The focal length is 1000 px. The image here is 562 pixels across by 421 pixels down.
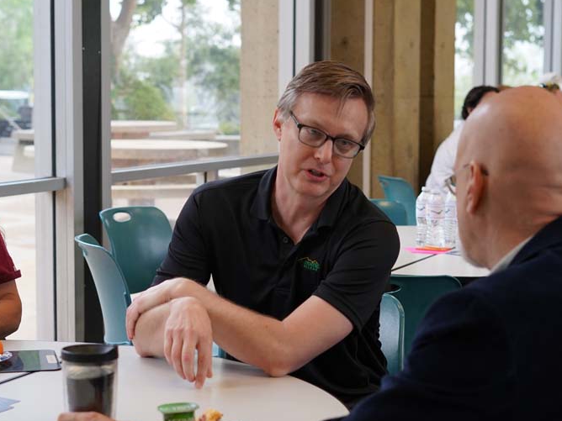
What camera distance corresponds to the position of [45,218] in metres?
4.61

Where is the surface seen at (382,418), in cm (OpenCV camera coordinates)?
(13, 27, 131)

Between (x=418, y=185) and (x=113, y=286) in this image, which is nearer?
(x=113, y=286)

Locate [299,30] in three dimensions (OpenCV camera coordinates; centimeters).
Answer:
(12, -120, 674)

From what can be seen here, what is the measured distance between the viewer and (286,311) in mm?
2389

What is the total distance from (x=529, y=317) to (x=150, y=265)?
9.46ft

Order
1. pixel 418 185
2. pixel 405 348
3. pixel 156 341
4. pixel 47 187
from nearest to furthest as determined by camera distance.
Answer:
pixel 156 341 < pixel 405 348 < pixel 47 187 < pixel 418 185

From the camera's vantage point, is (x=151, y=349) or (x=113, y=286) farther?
(x=113, y=286)

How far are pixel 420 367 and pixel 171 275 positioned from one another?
1.26 meters

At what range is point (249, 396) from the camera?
6.48 feet

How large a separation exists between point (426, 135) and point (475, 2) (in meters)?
2.49

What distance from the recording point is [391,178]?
19.8ft

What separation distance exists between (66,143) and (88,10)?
613 mm

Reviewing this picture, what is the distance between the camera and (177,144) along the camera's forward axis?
5564 mm

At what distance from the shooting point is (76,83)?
450cm

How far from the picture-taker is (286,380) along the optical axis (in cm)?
210

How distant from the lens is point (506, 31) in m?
10.4

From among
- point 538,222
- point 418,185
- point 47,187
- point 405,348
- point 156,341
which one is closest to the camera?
point 538,222

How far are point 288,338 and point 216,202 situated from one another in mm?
532

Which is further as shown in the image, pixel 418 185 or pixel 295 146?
pixel 418 185

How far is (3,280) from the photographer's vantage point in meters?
2.68

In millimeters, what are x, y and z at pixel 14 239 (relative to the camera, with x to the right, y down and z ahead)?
(-1221, 131, 4535)

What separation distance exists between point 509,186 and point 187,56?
14.5ft
